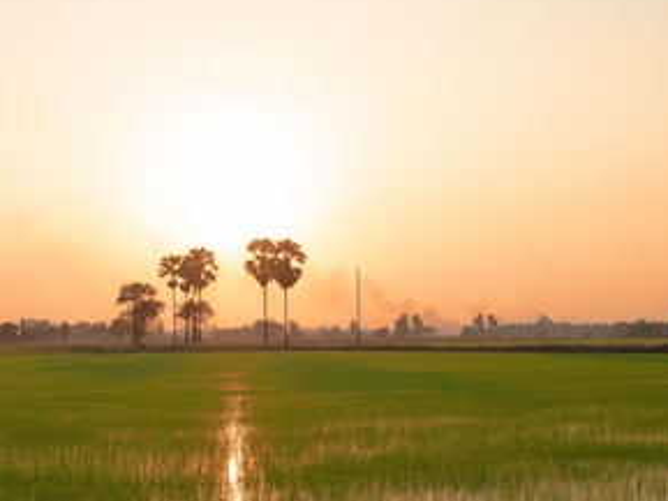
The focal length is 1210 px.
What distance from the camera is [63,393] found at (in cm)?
4929

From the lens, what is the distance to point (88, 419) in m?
34.3

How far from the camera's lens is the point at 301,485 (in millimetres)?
19644

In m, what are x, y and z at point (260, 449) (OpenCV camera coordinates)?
(-1.58, 4.25, 25.80)

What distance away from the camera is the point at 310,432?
96.2 ft

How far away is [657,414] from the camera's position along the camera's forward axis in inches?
1399

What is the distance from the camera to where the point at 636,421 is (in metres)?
33.0

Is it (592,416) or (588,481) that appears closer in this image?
(588,481)

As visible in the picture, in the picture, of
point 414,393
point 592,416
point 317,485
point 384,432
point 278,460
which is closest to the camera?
point 317,485

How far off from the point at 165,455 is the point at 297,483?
198 inches

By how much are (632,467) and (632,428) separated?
338 inches

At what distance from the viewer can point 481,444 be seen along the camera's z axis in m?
26.4

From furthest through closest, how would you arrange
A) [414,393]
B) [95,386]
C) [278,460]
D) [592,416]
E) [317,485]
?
1. [95,386]
2. [414,393]
3. [592,416]
4. [278,460]
5. [317,485]

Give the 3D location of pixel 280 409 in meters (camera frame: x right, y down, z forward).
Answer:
(-1.71, 5.11, 38.78)

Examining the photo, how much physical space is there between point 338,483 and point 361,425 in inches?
445

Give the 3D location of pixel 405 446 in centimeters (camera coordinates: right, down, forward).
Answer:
(150, 415, 2576)

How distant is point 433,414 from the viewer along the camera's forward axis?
3566cm

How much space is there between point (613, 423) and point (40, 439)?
1474cm

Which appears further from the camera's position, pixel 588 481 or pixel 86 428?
pixel 86 428

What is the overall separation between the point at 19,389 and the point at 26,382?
784 centimetres

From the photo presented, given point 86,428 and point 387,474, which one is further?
point 86,428

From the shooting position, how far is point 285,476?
20.9 m

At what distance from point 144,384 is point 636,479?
4122 cm
